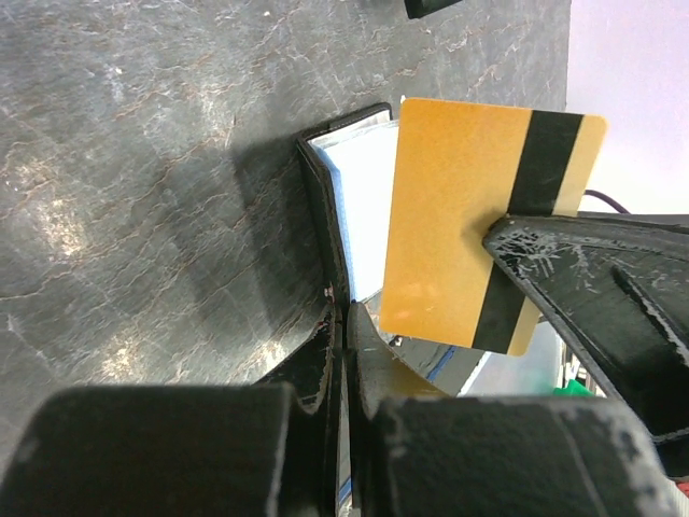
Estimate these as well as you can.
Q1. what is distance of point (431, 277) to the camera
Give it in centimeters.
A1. 13.9 cm

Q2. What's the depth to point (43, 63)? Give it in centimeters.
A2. 11.5 cm

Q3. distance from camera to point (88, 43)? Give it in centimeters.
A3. 12.3 cm

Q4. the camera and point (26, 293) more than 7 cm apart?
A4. yep

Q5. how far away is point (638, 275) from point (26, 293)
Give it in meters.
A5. 0.173 m

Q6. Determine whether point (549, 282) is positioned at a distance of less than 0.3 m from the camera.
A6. yep

